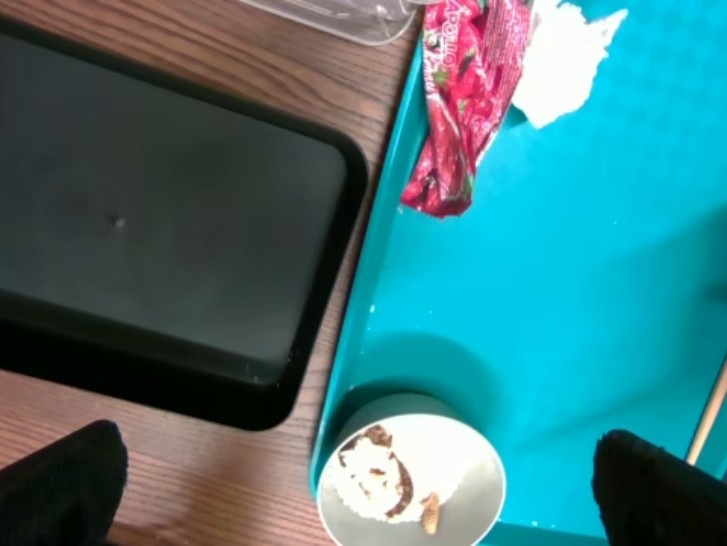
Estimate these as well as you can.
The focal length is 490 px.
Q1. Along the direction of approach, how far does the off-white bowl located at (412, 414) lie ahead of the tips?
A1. About 0.168 meters

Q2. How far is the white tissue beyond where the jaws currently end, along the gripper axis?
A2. About 0.208 meters

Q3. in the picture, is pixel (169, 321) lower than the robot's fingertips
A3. No

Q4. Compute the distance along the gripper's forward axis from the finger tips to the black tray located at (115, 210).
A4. About 0.211 meters

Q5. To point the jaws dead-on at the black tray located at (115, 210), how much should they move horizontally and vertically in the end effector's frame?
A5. 0.148 meters left and 0.023 meters down

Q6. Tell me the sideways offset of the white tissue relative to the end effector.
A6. 0.107 meters right

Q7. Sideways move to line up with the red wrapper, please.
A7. 0.059 meters right

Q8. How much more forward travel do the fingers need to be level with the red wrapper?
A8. About 0.213 meters

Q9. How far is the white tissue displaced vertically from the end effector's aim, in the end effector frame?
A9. 0.068 meters up

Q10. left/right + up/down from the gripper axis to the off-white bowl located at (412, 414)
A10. 0.032 meters right and 0.142 meters down

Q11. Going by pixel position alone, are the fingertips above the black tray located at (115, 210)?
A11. No

